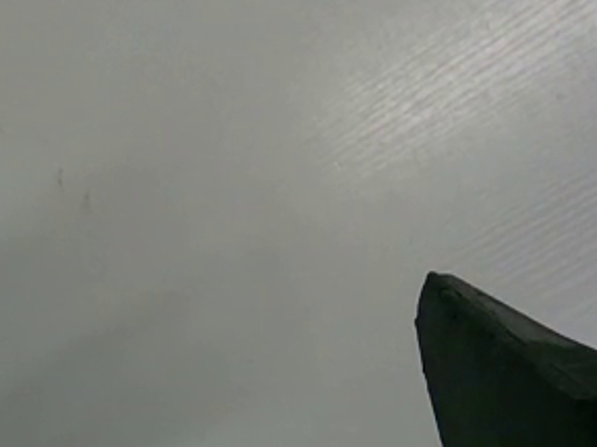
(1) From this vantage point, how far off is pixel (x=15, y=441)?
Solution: around 39.2 cm
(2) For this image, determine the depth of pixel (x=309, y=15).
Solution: around 38.6 cm
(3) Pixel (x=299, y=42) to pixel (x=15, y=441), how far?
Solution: around 24.1 cm
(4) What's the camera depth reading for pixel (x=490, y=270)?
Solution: around 39.7 cm
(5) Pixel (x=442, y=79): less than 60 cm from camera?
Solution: yes
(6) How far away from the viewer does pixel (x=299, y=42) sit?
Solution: around 38.7 cm
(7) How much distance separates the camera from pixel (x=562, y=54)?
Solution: around 39.3 cm
